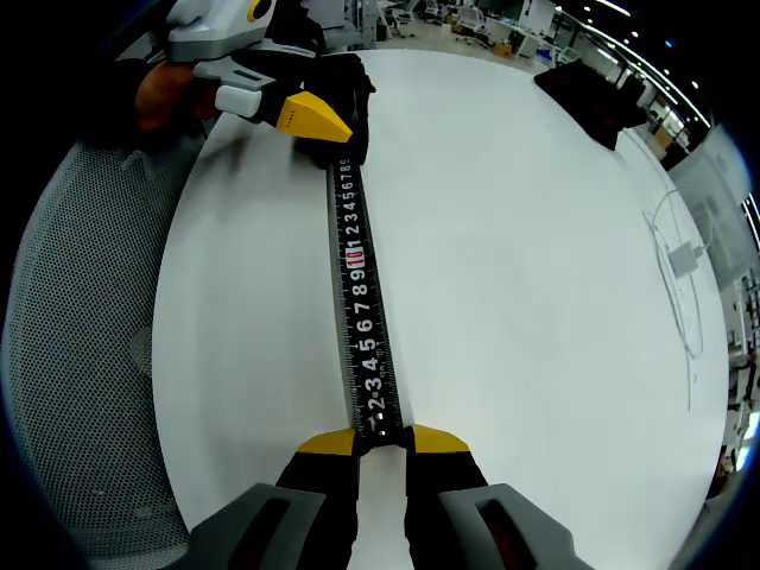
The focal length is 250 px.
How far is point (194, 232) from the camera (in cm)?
16.2
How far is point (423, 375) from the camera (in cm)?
13.5
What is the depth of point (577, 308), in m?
0.148
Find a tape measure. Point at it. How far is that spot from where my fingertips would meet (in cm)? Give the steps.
Where the fingertips would meet: pixel (389, 417), depth ~ 12.5 cm
Tape measure: pixel (360, 315), depth ~ 12.3 cm
Forward = object depth - fingertip depth = 12.3 - 12.5 = -0.2 cm
Right of the fingertips ~ -1.4 cm
Down from the fingertips ~ -5.6 cm
Total distance = sqrt(forward**2 + right**2 + down**2) = sqrt((-0.2)**2 + (-1.4)**2 + (-5.6)**2) = 5.8 cm
